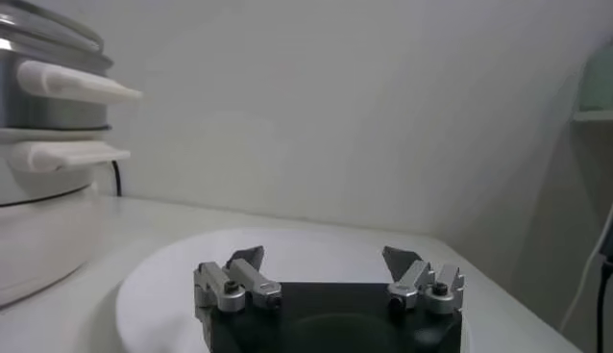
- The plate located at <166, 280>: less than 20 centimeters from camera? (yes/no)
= no
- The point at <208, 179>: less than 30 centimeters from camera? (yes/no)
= no
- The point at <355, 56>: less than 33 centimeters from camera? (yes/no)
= no
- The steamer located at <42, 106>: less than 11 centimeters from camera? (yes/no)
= no
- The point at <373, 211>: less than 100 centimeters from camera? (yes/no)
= yes
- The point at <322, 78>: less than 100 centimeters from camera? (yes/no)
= yes
